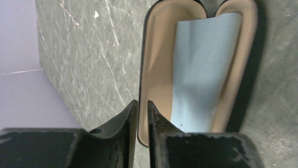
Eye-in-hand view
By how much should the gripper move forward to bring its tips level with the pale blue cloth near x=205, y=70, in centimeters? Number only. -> 1.5
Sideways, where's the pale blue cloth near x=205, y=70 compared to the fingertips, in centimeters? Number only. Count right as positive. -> +5.7
